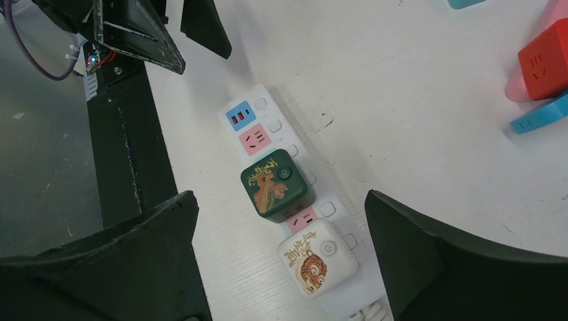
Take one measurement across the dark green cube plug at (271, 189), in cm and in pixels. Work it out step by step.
Actual size ~ 5.5 cm
Opposite edges: (252, 202), (300, 172)
Size in pixels = sqrt((300 - 252)**2 + (202 - 172)**2) = 57 px
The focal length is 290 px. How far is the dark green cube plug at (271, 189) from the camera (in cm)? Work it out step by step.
Depth = focal length * actual size / size in pixels = 290 * 5.5 / 57 = 28.0 cm
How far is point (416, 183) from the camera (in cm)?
33.5
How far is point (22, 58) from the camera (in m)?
0.606
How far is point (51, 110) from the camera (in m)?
0.533
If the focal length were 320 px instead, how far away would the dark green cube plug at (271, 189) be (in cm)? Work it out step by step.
Depth = focal length * actual size / size in pixels = 320 * 5.5 / 57 = 30.9 cm
